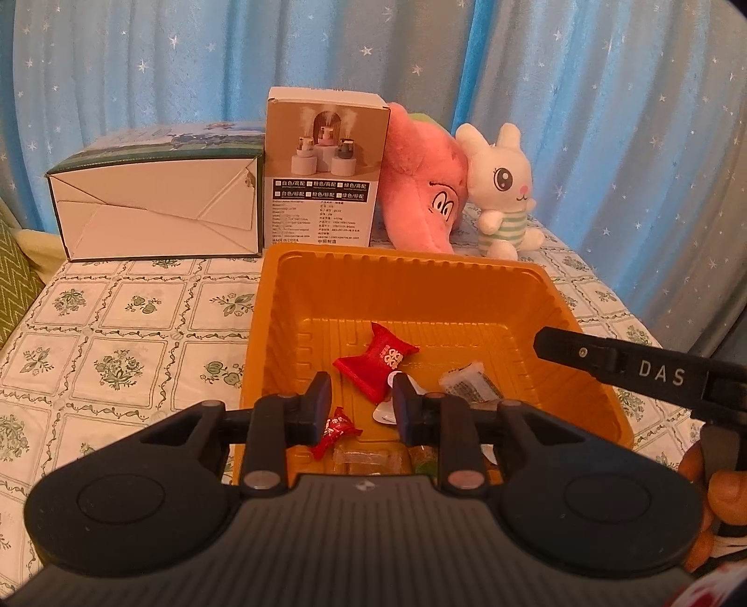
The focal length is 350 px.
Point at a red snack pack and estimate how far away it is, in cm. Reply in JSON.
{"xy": [369, 370], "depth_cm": 26.7}
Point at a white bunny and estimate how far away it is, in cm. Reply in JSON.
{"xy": [499, 173], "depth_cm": 39.1}
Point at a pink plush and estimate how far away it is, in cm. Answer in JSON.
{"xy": [424, 165], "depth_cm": 40.8}
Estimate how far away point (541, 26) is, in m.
0.415
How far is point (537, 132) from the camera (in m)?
0.554
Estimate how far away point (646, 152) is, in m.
0.551
